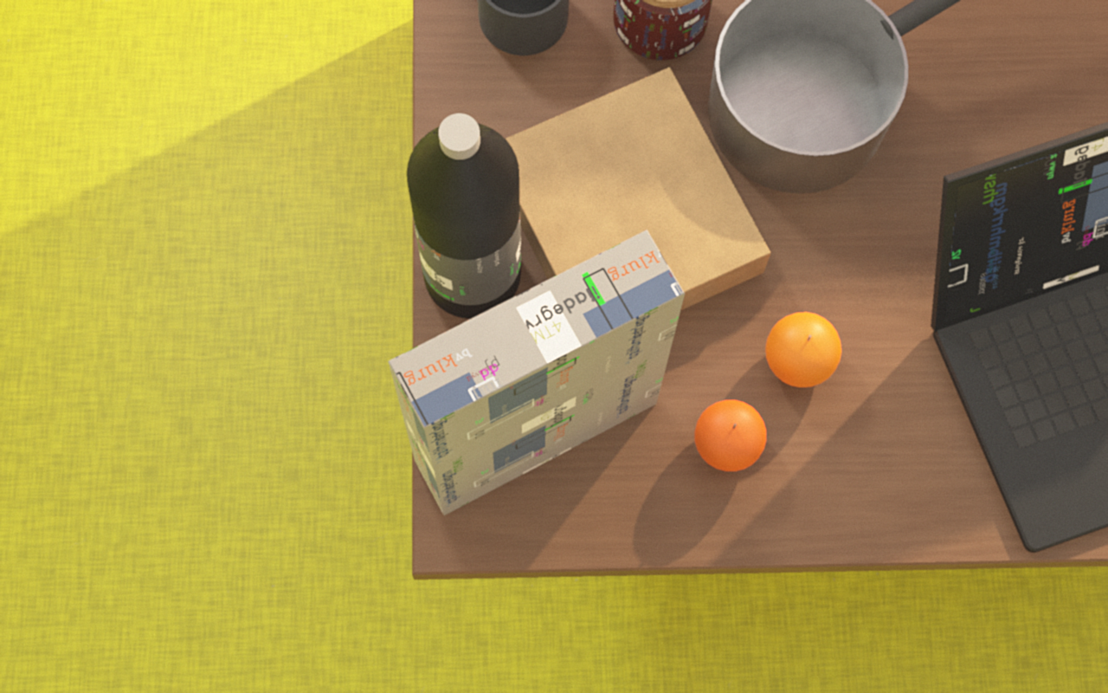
Which one is more distant from the lens: the bottle at (x=467, y=216) or the box at (x=634, y=188)?

box

What's the camera depth reading for point (x=518, y=383), in m? A rough figure will do. Digits only.

1.3

What's the camera depth reading for point (x=795, y=398), in m? A rough figure will do. Digits only.

1.6

Distance from point (x=795, y=398) to the box at (x=634, y=188), in m? A rough figure will do. Digits only.

0.2

how far away is point (x=1074, y=188) from the camera in this shot
(in m) A rough figure will do. Digits only.

1.5

what is distance of the pot at (x=809, y=87) to the camera
(in m) A rough figure will do. Digits only.

1.7

Point (x=671, y=98) — depth, in m? A rough figure will do. Digits only.

1.6

Depth estimate for point (x=701, y=288), please. (in m) A rough figure will do. Digits only.

1.6

